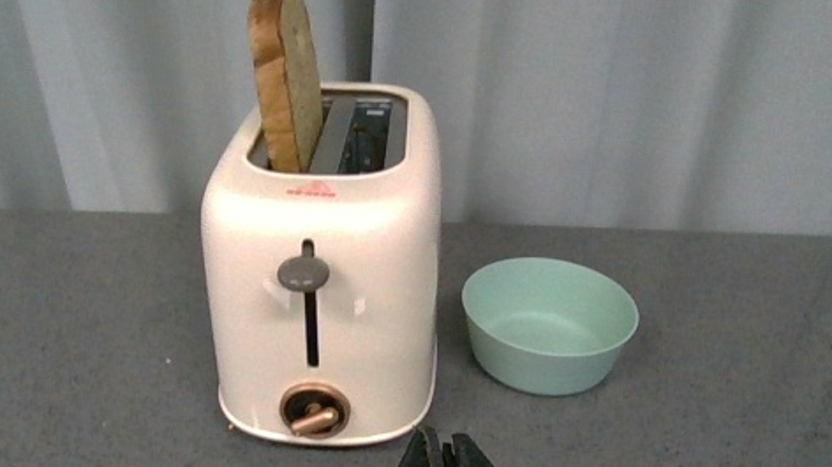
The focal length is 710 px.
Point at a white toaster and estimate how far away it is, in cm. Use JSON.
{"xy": [321, 256], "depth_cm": 34.1}
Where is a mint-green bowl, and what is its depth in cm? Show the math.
Position in the image: (552, 325)
Endpoints: (468, 326), (637, 326)
Size in pixels = 637 - 468 = 169 px
Physical size ≈ 11.6 cm
Distance = focal length * physical size / size in pixels = 710 * 11.6 / 169 = 48.7 cm
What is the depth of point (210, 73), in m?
0.630
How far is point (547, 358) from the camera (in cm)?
43.6
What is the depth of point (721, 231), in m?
0.692
